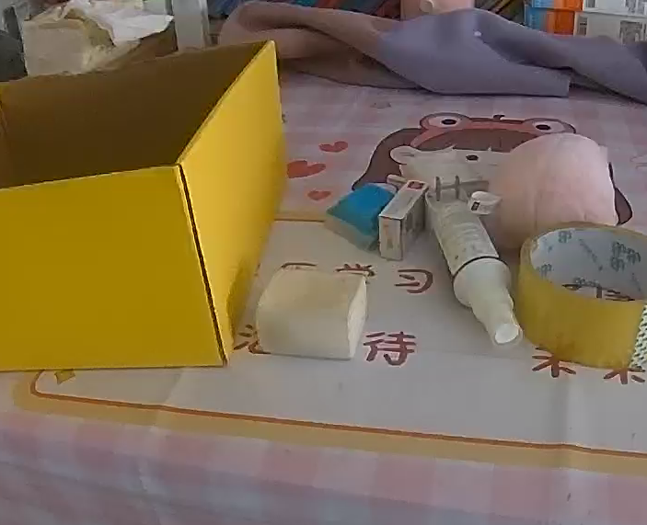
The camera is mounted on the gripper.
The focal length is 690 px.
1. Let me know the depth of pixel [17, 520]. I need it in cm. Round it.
The camera is 40 centimetres from pixel [17, 520].
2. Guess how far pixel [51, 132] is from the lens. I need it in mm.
It's 522 millimetres away.
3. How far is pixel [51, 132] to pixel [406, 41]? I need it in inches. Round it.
It's about 14 inches.
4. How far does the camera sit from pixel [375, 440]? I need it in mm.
Estimated at 308 millimetres.
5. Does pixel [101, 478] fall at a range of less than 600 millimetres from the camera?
Yes
